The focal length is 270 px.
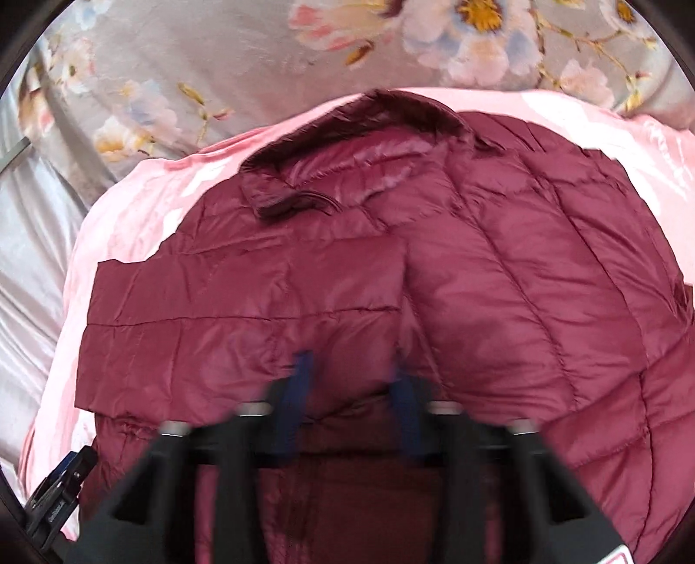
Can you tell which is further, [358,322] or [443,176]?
[443,176]

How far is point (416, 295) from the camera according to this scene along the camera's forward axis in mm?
138

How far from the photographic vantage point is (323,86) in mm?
326

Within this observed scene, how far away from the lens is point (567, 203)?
0.429 ft

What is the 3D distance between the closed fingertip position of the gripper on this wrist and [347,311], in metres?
0.03

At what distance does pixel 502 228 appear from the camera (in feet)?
0.46

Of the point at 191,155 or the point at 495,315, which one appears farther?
the point at 191,155

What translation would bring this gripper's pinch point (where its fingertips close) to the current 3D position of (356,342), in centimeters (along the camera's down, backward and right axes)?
(-1.3, 1.2, 0.2)

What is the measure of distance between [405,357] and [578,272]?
0.11 metres

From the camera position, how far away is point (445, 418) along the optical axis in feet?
0.24

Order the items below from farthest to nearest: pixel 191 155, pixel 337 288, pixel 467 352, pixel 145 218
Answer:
pixel 191 155
pixel 145 218
pixel 337 288
pixel 467 352

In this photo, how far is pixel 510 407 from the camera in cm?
8.9

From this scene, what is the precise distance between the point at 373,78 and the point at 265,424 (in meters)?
0.44

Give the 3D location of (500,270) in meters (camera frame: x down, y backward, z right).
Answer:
(-0.011, -0.130, 0.082)

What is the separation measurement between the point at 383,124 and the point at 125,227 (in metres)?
0.45

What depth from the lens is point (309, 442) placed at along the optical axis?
0.11 meters

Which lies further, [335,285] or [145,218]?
[145,218]

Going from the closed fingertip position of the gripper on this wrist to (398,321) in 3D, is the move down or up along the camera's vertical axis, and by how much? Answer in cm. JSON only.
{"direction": "up", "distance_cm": 2.2}

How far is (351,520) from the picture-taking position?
0.266ft

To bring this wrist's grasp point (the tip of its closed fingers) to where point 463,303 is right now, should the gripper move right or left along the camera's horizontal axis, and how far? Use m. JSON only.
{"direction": "right", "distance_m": 0.057}

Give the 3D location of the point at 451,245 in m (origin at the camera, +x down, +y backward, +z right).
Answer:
(-0.026, -0.146, 0.059)

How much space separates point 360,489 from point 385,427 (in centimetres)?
3.0

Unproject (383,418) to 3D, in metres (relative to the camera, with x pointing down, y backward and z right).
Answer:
(0.055, -0.105, 0.015)

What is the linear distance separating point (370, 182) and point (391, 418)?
0.600ft

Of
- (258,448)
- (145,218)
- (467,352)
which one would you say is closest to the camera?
(258,448)

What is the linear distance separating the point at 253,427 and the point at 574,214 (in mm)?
209

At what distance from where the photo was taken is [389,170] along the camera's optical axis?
21.8 cm
